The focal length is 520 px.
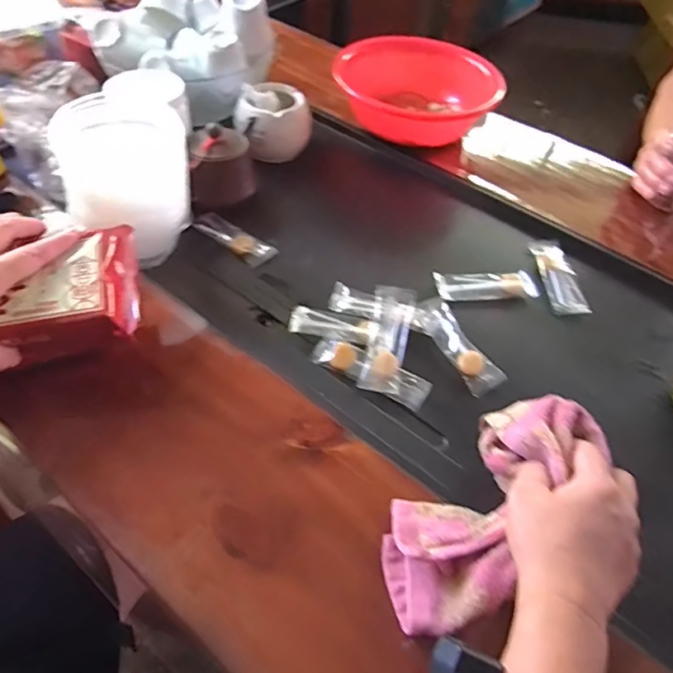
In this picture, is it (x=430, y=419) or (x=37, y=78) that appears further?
(x=37, y=78)

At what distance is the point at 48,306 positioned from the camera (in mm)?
406

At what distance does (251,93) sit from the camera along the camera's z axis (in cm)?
67.2

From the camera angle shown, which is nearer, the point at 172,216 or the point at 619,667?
the point at 619,667

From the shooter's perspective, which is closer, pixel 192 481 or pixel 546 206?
pixel 192 481

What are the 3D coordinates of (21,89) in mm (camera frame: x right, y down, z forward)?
(-382, -300, 621)

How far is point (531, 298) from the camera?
57.1 centimetres

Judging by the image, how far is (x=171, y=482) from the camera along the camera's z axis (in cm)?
39.9

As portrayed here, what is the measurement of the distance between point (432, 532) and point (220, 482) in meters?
0.163

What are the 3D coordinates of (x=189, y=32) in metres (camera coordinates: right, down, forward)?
(-0.205, -0.424, 0.714)

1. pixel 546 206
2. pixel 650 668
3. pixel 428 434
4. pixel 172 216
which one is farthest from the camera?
pixel 546 206

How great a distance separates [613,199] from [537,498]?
1.806 feet

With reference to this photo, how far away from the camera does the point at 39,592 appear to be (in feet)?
1.553

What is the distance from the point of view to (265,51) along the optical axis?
27.88 inches

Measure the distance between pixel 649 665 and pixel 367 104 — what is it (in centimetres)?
65.6

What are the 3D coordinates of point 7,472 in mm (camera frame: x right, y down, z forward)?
(-541, 224, 851)

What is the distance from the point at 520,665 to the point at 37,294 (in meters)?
0.422

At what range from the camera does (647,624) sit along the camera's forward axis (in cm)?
39.4

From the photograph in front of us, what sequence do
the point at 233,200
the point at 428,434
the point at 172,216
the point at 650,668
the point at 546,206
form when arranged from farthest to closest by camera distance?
the point at 546,206 > the point at 233,200 > the point at 172,216 > the point at 428,434 > the point at 650,668

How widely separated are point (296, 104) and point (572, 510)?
0.577 metres

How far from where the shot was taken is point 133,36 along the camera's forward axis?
646 millimetres

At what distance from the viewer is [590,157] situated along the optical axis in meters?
0.767

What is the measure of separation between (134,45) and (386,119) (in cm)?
33.7
